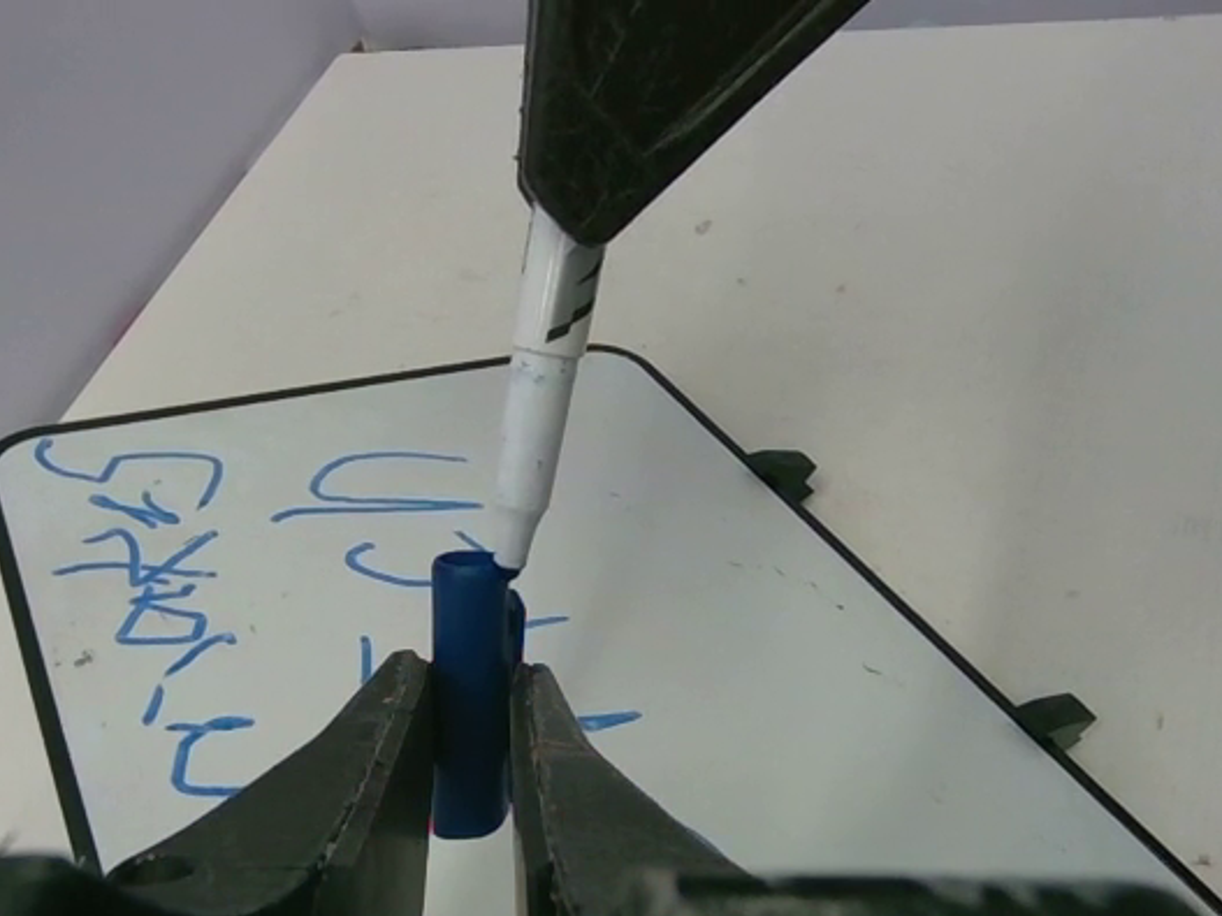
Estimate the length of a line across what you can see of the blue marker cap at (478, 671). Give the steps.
Real span: about 4.2 cm
Edge pixels: (478, 553), (478, 835)
Apparent span = 835 - 553 = 282 px
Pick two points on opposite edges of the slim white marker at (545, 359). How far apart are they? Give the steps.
Real span: about 4.5 cm
Edge pixels: (508, 569), (567, 236)
Apparent span = sqrt((567 - 508)^2 + (569 - 236)^2) = 338 px
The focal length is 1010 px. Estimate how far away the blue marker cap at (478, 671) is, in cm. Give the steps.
Distance from the camera = focal length * real span / apparent span = 1010 * 4.2 / 282 = 15.0 cm
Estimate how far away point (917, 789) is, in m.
0.32
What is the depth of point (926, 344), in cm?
47.8
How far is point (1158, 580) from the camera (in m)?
0.38
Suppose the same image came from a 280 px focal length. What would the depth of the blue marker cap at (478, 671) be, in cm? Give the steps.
Distance from the camera = focal length * real span / apparent span = 280 * 4.2 / 282 = 4.2 cm
